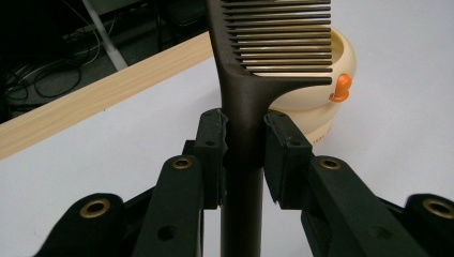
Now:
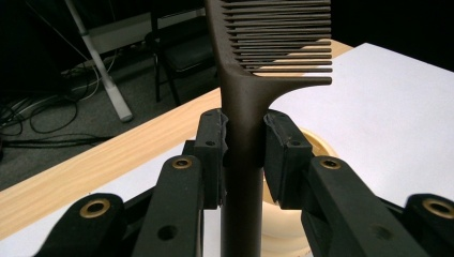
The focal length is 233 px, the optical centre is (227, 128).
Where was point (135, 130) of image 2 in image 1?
[143, 62]
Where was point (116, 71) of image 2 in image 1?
[116, 35]
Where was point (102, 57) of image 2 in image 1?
[102, 19]
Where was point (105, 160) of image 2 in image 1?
[116, 87]
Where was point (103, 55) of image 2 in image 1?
[102, 17]
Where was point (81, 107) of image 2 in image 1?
[84, 72]
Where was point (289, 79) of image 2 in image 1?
on the gripper
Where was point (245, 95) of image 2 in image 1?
moved
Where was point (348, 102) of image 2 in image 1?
[357, 29]
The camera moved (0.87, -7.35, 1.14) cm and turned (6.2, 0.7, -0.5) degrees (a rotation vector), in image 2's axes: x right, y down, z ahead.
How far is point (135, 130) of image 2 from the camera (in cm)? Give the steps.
Match in image 1: (143, 62)
Lens distortion: small
Without the rotation = (143, 62) rotated by (-6.2, -0.7, 0.5) degrees = (142, 88)
Parallax in y = 88 - 130 = -42 px
Pixels from centre = 88 - 128 = -40 px
Depth = (focal length × move down - pixels from centre × move ahead) / parallax = (233 × (-7.35) - (-40) × 1.14) / (-42) = (-1712.55 - (-45.6)) / (-42) = -1666.95 / (-42) = 39.7 cm
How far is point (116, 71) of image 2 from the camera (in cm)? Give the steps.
Match in image 1: (116, 35)
Lens distortion: small
Without the rotation = (116, 35) rotated by (-6.2, -0.7, 0.5) degrees = (117, 62)
Parallax in y = 62 - 71 = -9 px, too small to triangulate
Depth ≈ 176.6 cm
